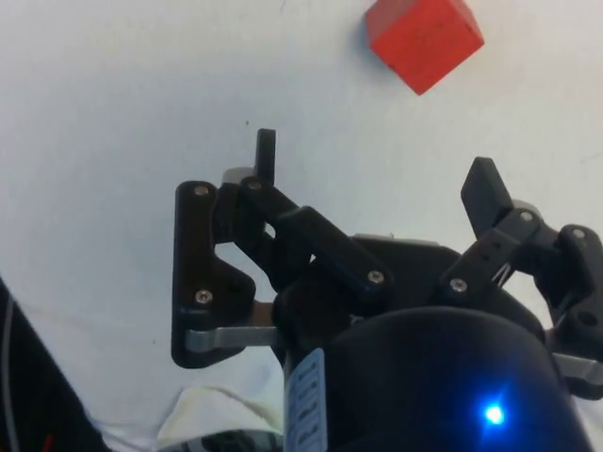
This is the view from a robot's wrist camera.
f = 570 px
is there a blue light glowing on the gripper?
yes, near the bottom right
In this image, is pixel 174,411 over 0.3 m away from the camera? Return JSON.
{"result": true}
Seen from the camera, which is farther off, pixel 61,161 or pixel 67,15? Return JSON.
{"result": "pixel 61,161"}
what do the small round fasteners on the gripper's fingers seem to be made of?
they look like they're made of metal.
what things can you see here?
a red block, a black gripper, a white surface, some whitish cloth-like material
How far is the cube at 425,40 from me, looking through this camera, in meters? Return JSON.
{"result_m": 0.336}
